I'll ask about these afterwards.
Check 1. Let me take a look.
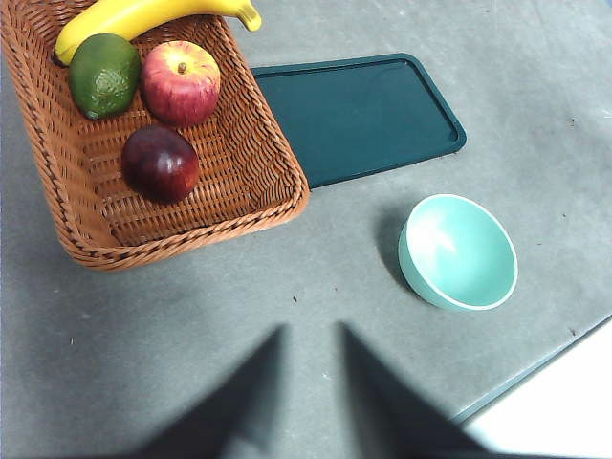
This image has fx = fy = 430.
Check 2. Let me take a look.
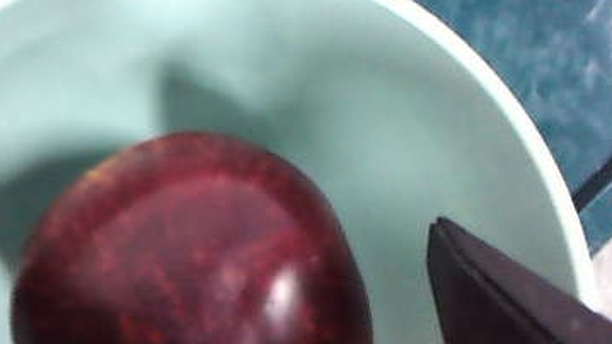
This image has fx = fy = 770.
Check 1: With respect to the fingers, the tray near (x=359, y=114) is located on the right.
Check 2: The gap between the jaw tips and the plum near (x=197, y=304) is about 1.6 cm.
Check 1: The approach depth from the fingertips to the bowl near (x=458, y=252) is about 34.2 cm.
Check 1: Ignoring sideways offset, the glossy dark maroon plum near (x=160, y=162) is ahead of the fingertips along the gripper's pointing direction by 23.8 cm.
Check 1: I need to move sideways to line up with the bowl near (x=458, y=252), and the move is 16.1 cm right.
